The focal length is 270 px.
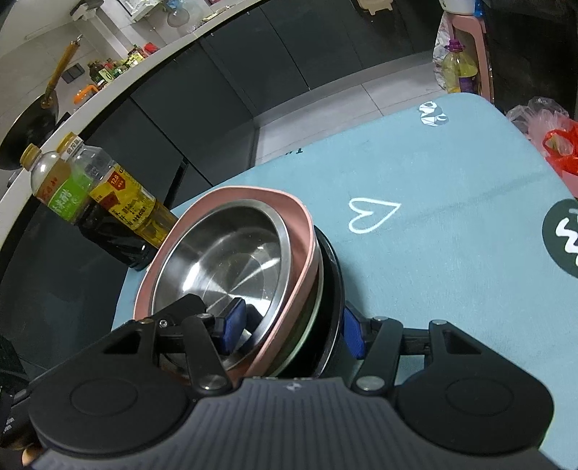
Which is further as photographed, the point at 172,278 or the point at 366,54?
the point at 366,54

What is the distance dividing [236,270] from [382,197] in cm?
14.2

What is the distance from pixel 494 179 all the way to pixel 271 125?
5.046 ft

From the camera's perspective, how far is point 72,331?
349 mm

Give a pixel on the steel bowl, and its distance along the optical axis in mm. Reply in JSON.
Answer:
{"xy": [224, 256], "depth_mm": 192}

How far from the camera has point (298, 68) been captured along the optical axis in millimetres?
1278

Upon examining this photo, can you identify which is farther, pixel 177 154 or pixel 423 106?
pixel 177 154

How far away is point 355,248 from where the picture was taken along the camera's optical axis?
217 mm

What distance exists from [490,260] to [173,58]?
1.231m

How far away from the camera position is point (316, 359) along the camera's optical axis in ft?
0.412

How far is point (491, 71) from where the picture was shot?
0.642 metres

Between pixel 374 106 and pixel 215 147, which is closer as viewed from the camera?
pixel 215 147

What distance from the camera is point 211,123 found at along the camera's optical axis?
104.4 cm

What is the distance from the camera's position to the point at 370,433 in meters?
0.041

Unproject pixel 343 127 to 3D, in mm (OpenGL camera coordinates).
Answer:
(254, 545, -1207)

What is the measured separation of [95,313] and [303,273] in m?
0.502

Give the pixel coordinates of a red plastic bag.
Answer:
(559, 152)

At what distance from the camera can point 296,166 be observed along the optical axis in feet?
1.030

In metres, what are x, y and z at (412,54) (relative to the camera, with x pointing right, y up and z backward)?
(0.691, 1.053, -1.145)
